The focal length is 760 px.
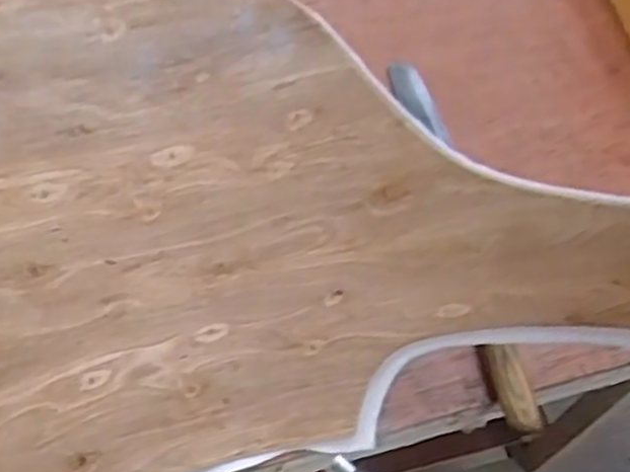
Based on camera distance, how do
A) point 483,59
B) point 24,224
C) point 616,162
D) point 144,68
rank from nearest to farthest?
point 24,224, point 144,68, point 616,162, point 483,59

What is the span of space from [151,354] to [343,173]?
22.2 cm

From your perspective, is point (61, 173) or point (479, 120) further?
point (479, 120)

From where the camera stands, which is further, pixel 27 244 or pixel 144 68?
pixel 144 68

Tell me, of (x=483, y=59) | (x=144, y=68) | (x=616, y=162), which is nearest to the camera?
(x=144, y=68)

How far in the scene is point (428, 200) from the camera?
2.093 feet

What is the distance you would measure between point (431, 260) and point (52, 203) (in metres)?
0.311

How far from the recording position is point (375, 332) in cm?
66.7

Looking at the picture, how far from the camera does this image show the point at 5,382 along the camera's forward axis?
54.5 cm

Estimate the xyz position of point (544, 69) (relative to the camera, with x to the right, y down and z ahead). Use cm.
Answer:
(27.5, -19.8, 101.4)

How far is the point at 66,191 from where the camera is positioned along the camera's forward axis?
609 millimetres

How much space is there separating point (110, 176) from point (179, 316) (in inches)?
5.14

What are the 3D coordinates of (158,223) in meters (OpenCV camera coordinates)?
(-0.134, -0.010, 0.646)

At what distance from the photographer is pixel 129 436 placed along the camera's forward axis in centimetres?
61.4

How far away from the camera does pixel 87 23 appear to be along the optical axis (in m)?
0.626

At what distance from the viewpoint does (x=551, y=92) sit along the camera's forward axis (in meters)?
0.985

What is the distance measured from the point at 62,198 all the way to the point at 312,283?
0.734ft

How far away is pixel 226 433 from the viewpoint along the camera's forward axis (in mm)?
658

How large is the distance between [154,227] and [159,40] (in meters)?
0.154

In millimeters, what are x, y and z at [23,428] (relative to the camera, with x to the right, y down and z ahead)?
(-224, 148, 552)

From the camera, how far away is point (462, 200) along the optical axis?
24.46 inches

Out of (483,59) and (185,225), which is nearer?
(185,225)

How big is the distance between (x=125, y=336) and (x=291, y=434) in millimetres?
177
